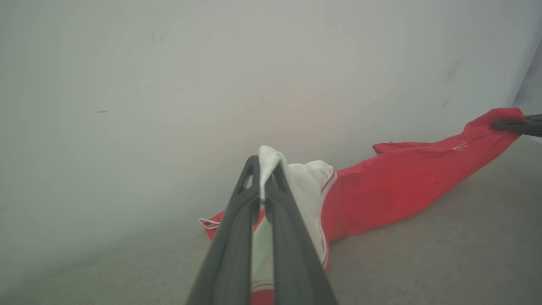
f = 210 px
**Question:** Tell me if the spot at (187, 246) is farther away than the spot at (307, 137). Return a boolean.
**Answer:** false

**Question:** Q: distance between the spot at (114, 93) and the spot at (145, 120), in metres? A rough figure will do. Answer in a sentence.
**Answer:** A straight line from the spot at (114, 93) to the spot at (145, 120) would be 0.06 m long.

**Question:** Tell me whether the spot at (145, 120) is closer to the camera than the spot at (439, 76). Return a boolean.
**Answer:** true

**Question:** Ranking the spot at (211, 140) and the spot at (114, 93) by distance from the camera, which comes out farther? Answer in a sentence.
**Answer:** Looking at the spot at (211, 140) and the spot at (114, 93), the one further back is the spot at (211, 140).

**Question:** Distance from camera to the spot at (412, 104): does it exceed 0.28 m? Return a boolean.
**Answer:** true

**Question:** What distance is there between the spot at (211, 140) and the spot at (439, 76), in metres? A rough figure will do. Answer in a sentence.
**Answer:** As the crow flies, the spot at (211, 140) to the spot at (439, 76) is 0.58 m.

